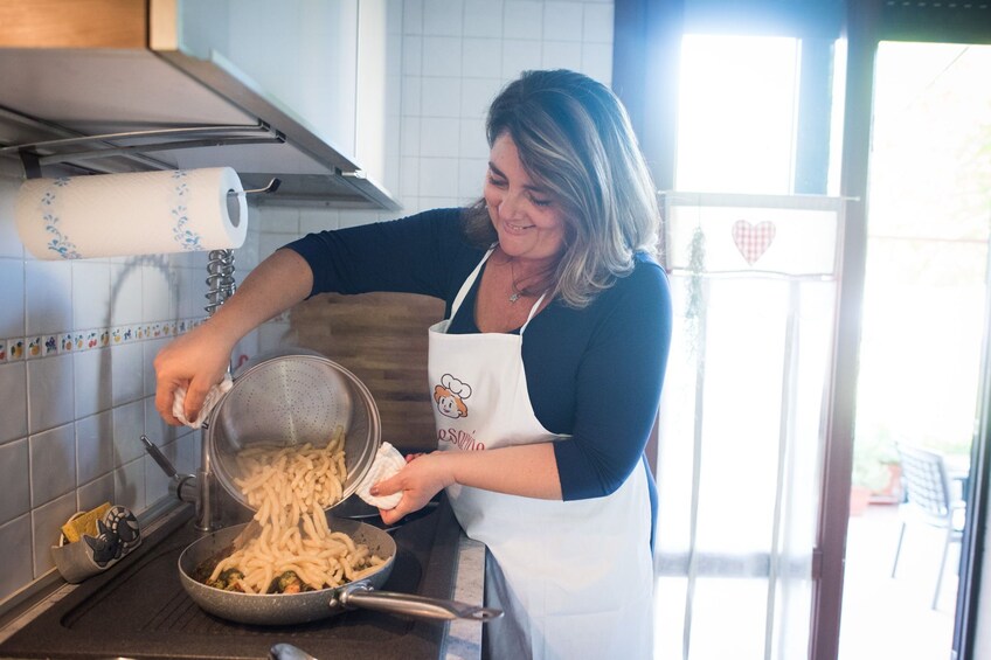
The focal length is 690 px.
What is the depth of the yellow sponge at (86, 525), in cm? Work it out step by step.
Opposite edges: (61, 526), (111, 509)
True size: about 7.6 cm
Size in the image = sqrt((111 - 61)^2 + (526 - 509)^2) = 53 px
Depth = focal length * true size / size in the image = 690 * 7.6 / 53 = 98.9 cm
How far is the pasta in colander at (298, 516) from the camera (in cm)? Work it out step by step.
Opposite edges: (215, 563), (385, 563)
True size: about 24.7 cm
Size in the image = 385 - 215 = 170 px
Depth = focal length * true size / size in the image = 690 * 24.7 / 170 = 100.3 cm
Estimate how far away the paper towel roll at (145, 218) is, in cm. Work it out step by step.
Opposite edges: (14, 221), (248, 208)
True size: about 27.5 cm
Size in the image = sqrt((248 - 14)^2 + (221 - 208)^2) = 234 px
Depth = focal length * true size / size in the image = 690 * 27.5 / 234 = 81.1 cm
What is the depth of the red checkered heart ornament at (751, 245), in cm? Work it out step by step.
Opposite edges: (748, 220), (749, 265)
True size: about 12.4 cm
Size in the image = sqrt((749 - 748)^2 + (265 - 220)^2) = 45 px
Depth = focal length * true size / size in the image = 690 * 12.4 / 45 = 190.1 cm
